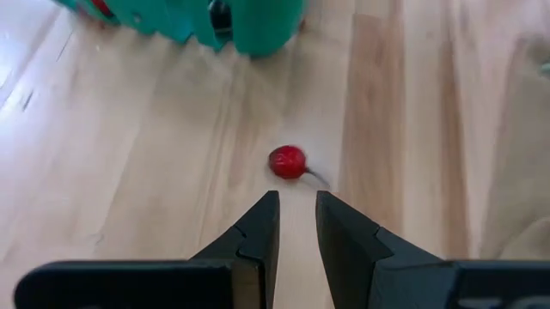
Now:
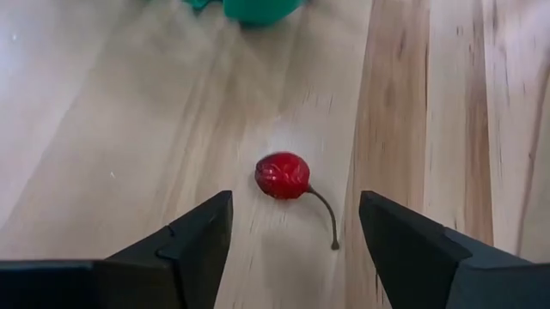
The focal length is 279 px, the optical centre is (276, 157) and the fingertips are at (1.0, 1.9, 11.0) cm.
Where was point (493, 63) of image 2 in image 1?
[464, 56]
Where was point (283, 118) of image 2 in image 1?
[287, 122]
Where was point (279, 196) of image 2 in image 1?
[287, 177]
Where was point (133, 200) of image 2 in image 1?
[186, 188]
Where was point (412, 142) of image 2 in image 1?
[391, 129]
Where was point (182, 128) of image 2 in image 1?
[214, 137]
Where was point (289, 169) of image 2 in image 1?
[291, 156]
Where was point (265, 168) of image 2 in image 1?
[275, 158]
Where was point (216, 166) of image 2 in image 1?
[240, 160]
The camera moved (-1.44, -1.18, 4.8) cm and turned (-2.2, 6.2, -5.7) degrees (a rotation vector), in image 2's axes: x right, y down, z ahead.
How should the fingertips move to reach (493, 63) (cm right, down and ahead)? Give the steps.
In image 1: (464, 56)
Lens distortion: small
Corrected for the turn = (464, 56) rotated by (2.2, -6.2, 5.7) degrees = (434, 68)
Parallax in x = 434 - 493 = -59 px
Pixels from centre = 434 - 276 = 158 px
Depth = (focal length × move right - pixels from centre × move ahead) / parallax = (279 × (-1.44) - 158 × 4.8) / (-59) = (-401.76 - 758.4) / (-59) = -1160.16 / (-59) = 19.7 cm
Right of the camera ≈ 15.5 cm
Down from the camera ≈ -6.7 cm
Offset = (right, down, depth) - fingertips = (15.5, -6.7, 19.7) - (1.0, 1.9, 11.0) = (14.5, -8.6, 8.7) cm
Between the fingers? no
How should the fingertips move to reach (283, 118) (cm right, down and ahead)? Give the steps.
In image 1: (287, 122)
Lens distortion: small
Corrected for the turn = (287, 122) rotated by (2.2, -6.2, 5.7) degrees = (261, 111)
Parallax in x = 261 - 283 = -22 px
Pixels from centre = 261 - 276 = -15 px
Depth = (focal length × move right - pixels from centre × move ahead) / parallax = (279 × (-1.44) - (-15) × 4.8) / (-22) = (-401.76 - (-72)) / (-22) = -329.76 / (-22) = 15.0 cm
Right of the camera = (x - centre x) × depth / focal length = (283 - 276) × 15.0 / 279 = 0.4 cm
Down from the camera = (y - centre y) × depth / focal length = (118 - 157) × 15.0 / 279 = -2.1 cm
Offset = (right, down, depth) - fingertips = (0.4, -2.1, 15.0) - (1.0, 1.9, 11.0) = (-0.6, -4.0, 4.0) cm
Between the fingers? no
